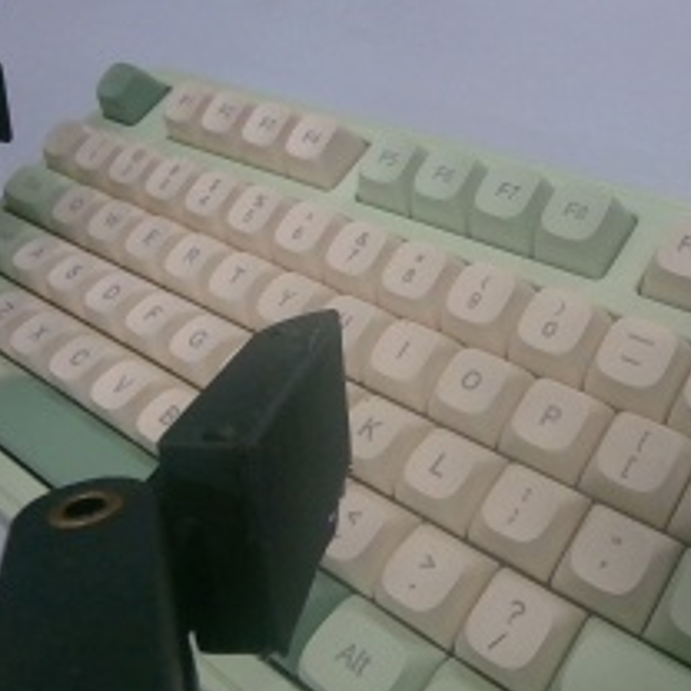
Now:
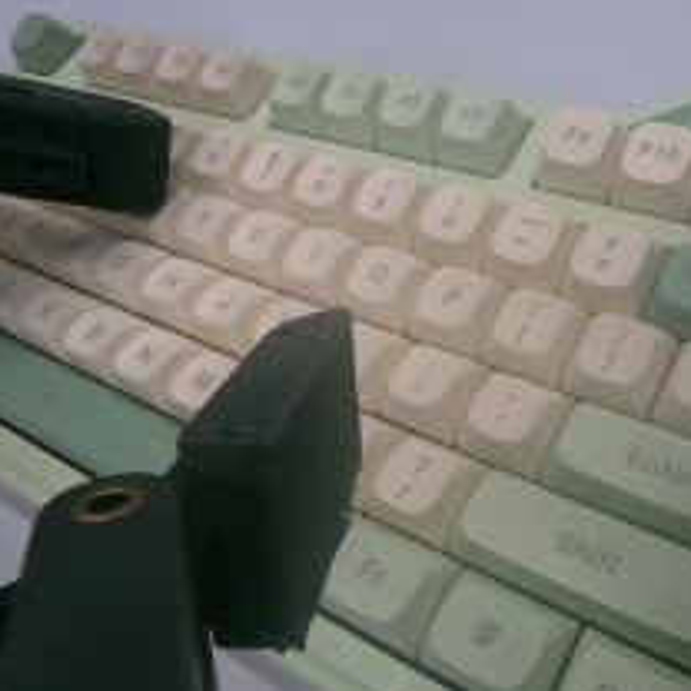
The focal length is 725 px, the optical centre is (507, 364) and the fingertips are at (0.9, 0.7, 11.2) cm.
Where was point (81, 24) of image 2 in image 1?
[167, 74]
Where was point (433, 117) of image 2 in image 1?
[534, 210]
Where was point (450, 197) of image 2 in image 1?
[551, 303]
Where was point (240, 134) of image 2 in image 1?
[326, 208]
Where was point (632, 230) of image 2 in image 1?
out of view
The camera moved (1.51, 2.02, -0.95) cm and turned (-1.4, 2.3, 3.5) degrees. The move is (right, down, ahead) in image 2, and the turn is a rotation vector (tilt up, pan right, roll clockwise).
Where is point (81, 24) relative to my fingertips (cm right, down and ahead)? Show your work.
In image 1: (167, 74)
Lens distortion: small
Corrected for the turn = (167, 74) rotated by (1.4, -2.3, -3.5) degrees = (109, 70)
Parallax in y = 70 - 24 = 46 px
Pixels from centre = 70 - 364 = -294 px
Depth = (focal length * move down - pixels from centre * move ahead) / parallax = (725 * 2.02 - (-294) * (-0.95)) / 46 = (1464.5 - 279.3) / 46 = 1185.2 / 46 = 25.8 cm
Right of the camera: about -15.4 cm
Down from the camera: about -12.2 cm
From the fingertips = (right, down, depth) - fingertips = (-15.4, -12.2, 25.8) - (0.9, 0.7, 11.2) = (-16.3, -12.9, 14.6) cm
If I closed now, would that point be between the fingertips? no
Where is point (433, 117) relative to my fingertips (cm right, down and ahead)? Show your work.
In image 1: (534, 210)
Lens distortion: small
Corrected for the turn = (534, 210) rotated by (1.4, -2.3, -3.5) degrees = (495, 191)
Parallax in y = 191 - 117 = 74 px
Pixels from centre = 191 - 364 = -173 px
Depth = (focal length * move down - pixels from centre * move ahead) / parallax = (725 * 2.02 - (-173) * (-0.95)) / 74 = (1464.5 - 164.35) / 74 = 1300.15 / 74 = 17.6 cm
Right of the camera = (x - centre x) * depth / focal length = (433 - 507) * 17.6 / 725 = -1.8 cm
Down from the camera = (y - centre y) * depth / focal length = (117 - 364) * 17.6 / 725 = -6.0 cm
From the fingertips = (right, down, depth) - fingertips = (-1.8, -6.0, 17.6) - (0.9, 0.7, 11.2) = (-2.7, -6.7, 6.4) cm
If I closed now, would that point be between the fingertips? no
